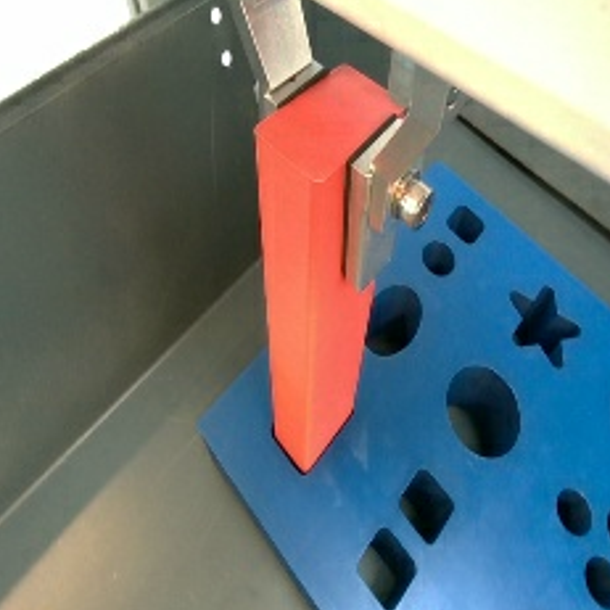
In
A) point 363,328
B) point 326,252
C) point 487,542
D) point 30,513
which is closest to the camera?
point 326,252

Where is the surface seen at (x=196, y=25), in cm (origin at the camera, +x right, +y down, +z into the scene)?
(-6.2, -12.0, 23.7)

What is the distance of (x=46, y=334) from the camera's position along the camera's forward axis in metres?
0.235

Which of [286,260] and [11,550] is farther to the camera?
[11,550]

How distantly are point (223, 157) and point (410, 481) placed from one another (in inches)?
7.66

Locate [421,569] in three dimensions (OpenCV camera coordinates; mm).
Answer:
(58, 99, 201)

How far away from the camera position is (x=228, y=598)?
0.780 feet

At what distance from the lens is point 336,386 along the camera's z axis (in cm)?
18.4

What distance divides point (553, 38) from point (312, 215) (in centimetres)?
6.2

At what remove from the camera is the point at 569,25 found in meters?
0.063

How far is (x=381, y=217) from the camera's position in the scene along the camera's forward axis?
0.111 meters

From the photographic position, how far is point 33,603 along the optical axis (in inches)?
9.22

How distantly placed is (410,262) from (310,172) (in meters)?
0.183

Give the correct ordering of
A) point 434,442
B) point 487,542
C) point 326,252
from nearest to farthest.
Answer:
point 326,252 → point 487,542 → point 434,442

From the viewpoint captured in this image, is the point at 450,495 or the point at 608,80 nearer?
the point at 608,80

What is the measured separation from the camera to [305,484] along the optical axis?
21.6 cm

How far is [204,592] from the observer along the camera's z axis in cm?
23.9

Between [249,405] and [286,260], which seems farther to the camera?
[249,405]

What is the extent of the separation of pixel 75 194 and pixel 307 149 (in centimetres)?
16.6

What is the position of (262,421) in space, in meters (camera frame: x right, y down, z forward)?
(-0.023, 0.049, 0.230)

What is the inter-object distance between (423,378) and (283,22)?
0.174 metres

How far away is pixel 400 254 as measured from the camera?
27.8 cm

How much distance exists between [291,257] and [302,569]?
13.0cm
